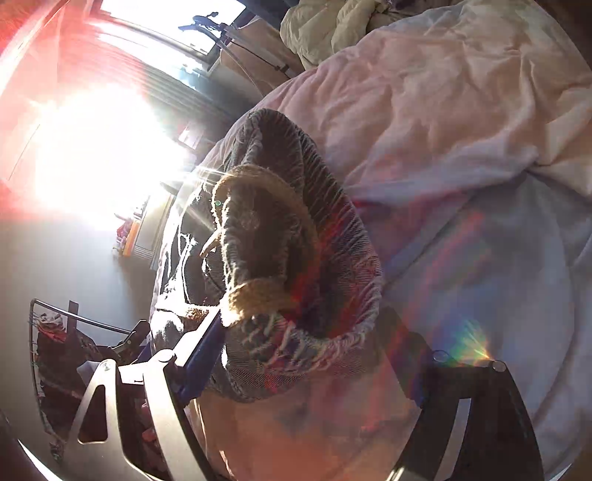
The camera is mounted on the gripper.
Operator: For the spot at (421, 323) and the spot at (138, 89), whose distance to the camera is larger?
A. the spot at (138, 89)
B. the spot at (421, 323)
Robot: A
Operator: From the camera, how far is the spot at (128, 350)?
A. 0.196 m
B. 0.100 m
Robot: A
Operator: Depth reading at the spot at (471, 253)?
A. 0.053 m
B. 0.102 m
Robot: B
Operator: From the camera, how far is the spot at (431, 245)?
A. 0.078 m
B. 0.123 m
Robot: B
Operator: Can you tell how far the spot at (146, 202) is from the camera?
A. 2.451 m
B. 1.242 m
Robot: B
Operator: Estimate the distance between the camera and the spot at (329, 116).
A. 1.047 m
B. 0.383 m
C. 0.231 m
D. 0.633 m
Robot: C
